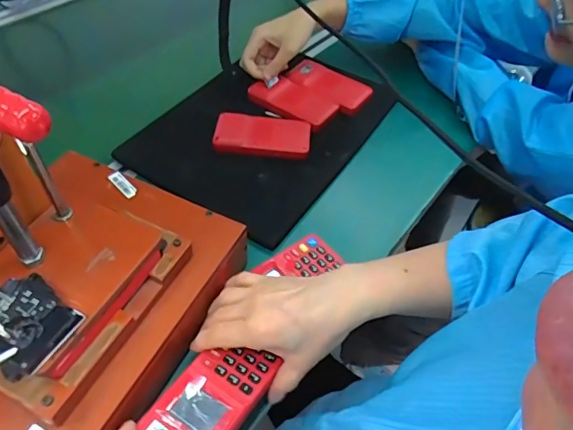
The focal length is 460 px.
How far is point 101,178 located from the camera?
0.478 meters

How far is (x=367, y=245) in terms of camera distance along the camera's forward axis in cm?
57.9

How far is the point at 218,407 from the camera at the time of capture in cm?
36.3

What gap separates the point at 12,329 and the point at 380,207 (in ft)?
1.386

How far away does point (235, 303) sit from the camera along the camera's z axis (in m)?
0.398

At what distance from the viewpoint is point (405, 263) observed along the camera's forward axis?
0.388 meters

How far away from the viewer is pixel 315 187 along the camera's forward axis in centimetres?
58.9

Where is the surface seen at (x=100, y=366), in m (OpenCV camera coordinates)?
(-0.137, 0.111, 0.342)

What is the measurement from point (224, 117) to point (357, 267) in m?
0.306

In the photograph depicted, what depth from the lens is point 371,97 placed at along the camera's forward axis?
0.672 metres

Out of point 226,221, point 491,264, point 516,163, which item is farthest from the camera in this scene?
point 516,163

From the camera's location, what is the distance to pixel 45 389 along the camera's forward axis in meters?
0.324

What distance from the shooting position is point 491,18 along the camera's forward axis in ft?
2.165

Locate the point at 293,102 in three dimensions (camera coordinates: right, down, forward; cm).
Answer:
(0.9, -15.6, 63.8)

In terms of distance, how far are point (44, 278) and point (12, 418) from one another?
98 millimetres

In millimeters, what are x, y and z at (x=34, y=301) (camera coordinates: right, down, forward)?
(-169, 58, 313)

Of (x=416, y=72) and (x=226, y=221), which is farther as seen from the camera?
(x=416, y=72)

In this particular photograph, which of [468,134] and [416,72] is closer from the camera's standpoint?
[468,134]

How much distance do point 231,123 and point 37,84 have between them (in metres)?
0.556

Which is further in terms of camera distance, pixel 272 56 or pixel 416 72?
pixel 416 72

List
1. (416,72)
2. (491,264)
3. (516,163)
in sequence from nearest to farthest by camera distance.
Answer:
(491,264) → (516,163) → (416,72)

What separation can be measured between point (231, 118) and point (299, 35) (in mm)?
146

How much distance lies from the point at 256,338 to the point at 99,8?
0.788 meters
